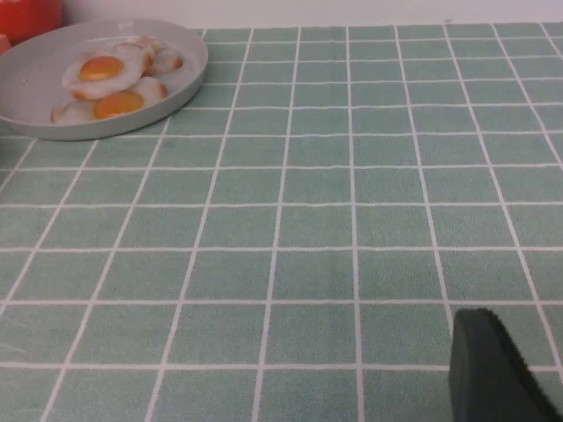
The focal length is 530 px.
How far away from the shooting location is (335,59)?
0.490 meters

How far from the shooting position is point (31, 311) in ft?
0.972

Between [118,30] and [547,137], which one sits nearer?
[547,137]

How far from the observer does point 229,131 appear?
41.3 cm

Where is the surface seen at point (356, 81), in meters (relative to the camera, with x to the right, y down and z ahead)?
(0.065, -0.112, 0.456)

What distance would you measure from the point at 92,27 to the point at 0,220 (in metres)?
0.248

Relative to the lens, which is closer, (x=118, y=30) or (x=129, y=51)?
(x=129, y=51)

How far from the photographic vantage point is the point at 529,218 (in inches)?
12.33

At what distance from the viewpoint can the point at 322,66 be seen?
1.581 ft

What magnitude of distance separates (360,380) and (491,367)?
6.56 inches

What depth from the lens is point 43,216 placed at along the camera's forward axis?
0.354m

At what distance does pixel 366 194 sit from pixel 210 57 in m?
0.247

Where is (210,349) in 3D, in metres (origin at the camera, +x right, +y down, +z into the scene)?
(-0.035, 0.069, 0.267)

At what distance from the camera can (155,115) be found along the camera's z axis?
0.423 m

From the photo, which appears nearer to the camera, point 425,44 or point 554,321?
point 554,321

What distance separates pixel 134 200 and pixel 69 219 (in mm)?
41

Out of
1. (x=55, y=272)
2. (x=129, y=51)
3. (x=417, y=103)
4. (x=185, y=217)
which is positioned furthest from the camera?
(x=129, y=51)

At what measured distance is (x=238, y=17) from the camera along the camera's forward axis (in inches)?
21.55

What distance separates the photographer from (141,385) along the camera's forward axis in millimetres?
255

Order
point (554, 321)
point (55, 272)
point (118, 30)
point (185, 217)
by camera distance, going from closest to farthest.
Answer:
point (554, 321) < point (55, 272) < point (185, 217) < point (118, 30)

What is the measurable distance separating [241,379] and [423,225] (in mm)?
143

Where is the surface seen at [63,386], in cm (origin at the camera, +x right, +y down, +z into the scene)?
(-10.3, 8.3, 26.0)

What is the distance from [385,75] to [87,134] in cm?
24.7
